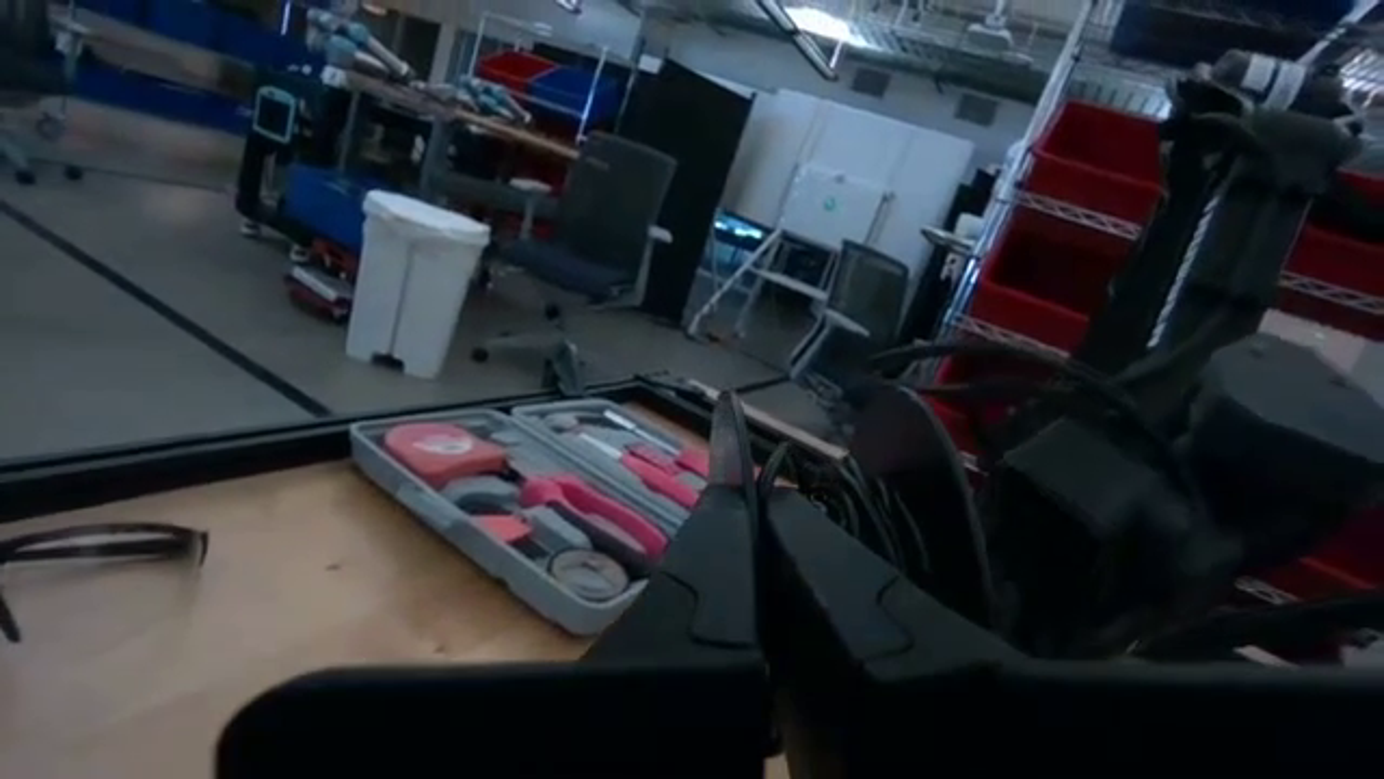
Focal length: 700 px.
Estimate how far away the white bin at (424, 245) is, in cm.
245.7
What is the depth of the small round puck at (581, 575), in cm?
35.9
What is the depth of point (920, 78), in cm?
447.1
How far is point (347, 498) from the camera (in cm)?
38.0
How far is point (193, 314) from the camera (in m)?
2.494
